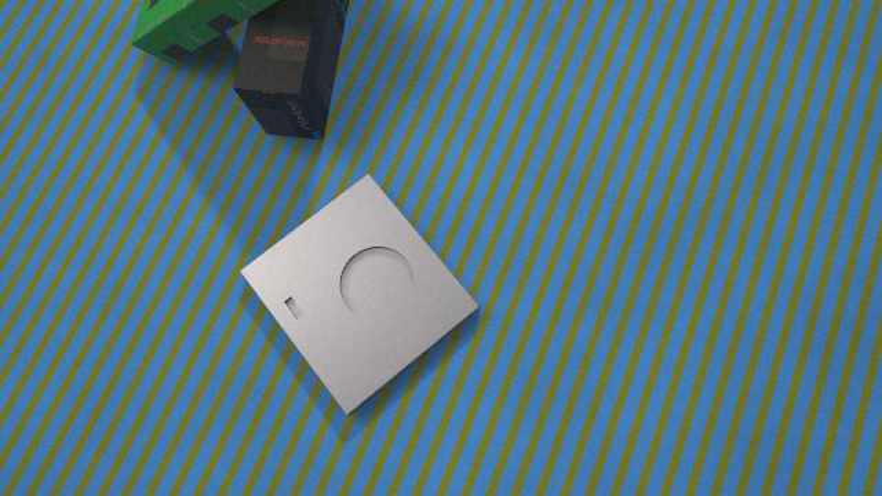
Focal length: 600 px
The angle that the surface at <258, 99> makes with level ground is 90°.
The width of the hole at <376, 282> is 3.7 centimeters.
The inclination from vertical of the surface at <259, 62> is 90°.
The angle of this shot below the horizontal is 76°.
